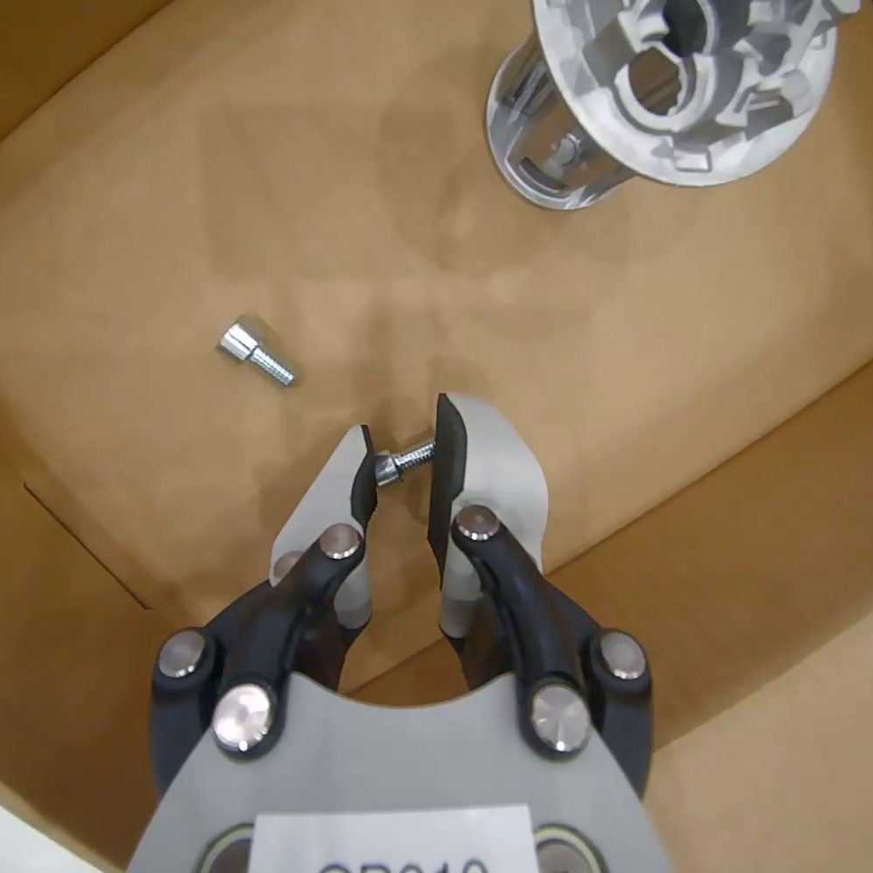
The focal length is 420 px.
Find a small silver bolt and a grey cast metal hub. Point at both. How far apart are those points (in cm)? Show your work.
Small silver bolt: at (241, 339), depth ≈ 11.7 cm
Grey cast metal hub: at (663, 61), depth ≈ 6.5 cm
Gap in the image plane ≈ 9.7 cm
Depth gap = 11.7 − 6.5 = 5.2 cm
Straight-line distance = √(gap in the image plane² + depth gap²) = √(9.7² + 5.2²) = 11.0 cm
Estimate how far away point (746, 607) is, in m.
0.109
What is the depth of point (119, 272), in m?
0.117
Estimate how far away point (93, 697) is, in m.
0.106
